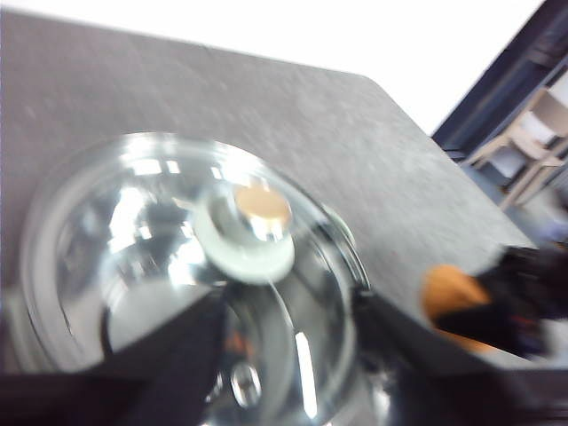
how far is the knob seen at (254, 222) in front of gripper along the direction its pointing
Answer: 10.7 centimetres
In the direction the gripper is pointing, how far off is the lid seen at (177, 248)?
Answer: 21.8 centimetres
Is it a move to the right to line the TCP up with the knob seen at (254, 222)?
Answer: No
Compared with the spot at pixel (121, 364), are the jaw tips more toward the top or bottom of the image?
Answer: Top
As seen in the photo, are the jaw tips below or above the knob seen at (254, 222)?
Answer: Below
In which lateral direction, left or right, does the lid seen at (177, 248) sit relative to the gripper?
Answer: Left
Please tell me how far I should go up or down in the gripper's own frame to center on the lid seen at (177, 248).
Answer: 8.7 centimetres down
